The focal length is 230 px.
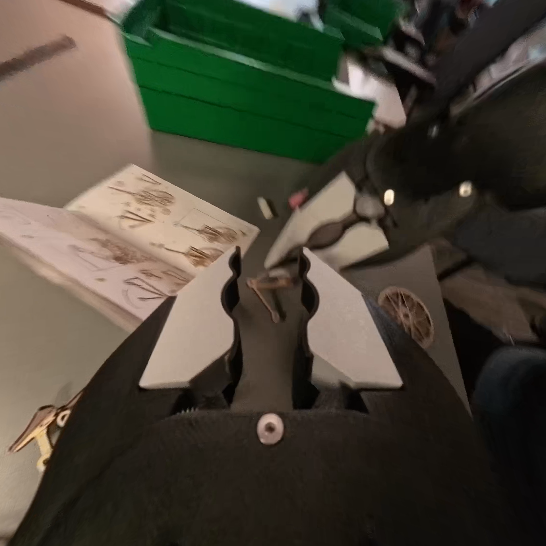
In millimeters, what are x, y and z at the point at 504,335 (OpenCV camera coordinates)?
(481, 129, 477)

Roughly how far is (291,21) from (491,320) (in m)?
1.600

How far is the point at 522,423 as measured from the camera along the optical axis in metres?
0.249

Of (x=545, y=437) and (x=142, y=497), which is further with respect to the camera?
(x=545, y=437)

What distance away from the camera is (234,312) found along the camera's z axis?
0.205m

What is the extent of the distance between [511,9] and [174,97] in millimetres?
1119

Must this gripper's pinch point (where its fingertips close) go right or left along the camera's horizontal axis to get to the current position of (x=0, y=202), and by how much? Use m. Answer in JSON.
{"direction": "left", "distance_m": 0.186}

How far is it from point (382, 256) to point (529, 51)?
6703 mm

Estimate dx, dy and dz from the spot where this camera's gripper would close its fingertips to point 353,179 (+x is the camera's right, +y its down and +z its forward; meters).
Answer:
(0.056, -0.050, 0.008)

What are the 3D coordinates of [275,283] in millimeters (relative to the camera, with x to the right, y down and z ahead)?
(3, 10, 225)

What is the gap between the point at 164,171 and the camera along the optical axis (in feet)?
0.877

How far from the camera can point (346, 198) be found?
0.540 feet

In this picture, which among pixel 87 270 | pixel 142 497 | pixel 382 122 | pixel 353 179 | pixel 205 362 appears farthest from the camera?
pixel 382 122

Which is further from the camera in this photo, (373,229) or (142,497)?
(373,229)

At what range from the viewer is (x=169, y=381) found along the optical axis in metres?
0.063

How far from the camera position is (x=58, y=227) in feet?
0.549

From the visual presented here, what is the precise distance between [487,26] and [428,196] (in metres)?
1.158

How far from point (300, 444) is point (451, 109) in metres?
0.178

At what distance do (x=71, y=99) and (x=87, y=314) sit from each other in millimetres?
294

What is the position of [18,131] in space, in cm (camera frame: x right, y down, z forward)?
(-27.0, -15.0, 24.3)

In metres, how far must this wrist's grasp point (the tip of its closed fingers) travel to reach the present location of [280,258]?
0.044

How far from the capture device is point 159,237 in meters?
0.222

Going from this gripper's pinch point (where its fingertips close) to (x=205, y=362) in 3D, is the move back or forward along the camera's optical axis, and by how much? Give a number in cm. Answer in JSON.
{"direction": "back", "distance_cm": 8.4}

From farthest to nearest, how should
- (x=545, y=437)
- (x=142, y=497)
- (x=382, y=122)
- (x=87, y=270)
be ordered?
1. (x=382, y=122)
2. (x=545, y=437)
3. (x=87, y=270)
4. (x=142, y=497)

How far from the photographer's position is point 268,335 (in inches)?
7.97

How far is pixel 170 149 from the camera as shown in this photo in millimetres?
288
